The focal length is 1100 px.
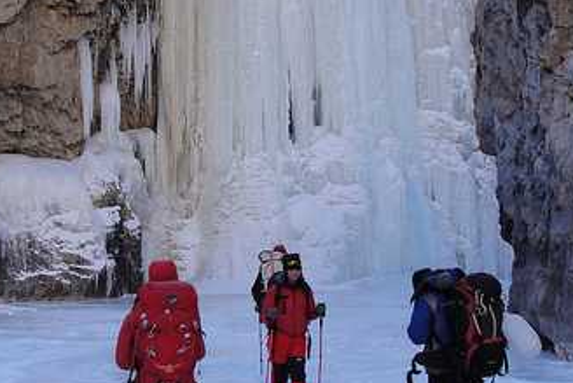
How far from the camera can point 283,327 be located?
319 inches

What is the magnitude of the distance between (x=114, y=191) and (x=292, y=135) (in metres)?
4.41

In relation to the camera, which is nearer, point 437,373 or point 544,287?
point 437,373

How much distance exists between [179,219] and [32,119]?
3.67 meters

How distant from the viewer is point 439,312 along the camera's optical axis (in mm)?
6106

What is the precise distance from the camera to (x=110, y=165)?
68.6 feet

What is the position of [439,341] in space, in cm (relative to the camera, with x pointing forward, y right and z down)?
(611, 83, 82)

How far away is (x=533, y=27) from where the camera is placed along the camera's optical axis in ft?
44.3

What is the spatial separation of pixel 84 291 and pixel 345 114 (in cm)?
714

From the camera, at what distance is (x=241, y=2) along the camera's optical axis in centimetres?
2278

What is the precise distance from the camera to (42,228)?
19484 millimetres

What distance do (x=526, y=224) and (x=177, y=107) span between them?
9914 mm

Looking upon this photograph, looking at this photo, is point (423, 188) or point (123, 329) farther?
point (423, 188)

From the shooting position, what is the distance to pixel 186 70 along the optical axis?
21.9 m

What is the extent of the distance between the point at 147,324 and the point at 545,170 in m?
8.72

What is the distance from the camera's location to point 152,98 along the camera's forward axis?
21867 mm

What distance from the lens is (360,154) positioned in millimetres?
23626

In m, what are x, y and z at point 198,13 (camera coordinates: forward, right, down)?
(22.40, -1.81, -3.67)

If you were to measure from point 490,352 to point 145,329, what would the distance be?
2.13m

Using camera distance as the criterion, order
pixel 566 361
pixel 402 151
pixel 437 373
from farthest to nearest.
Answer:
pixel 402 151
pixel 566 361
pixel 437 373

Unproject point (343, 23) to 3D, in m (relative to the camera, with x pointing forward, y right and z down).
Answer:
(23.95, 1.23, -3.66)

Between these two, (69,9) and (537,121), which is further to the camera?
(69,9)

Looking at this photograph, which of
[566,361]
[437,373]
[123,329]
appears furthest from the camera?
[566,361]
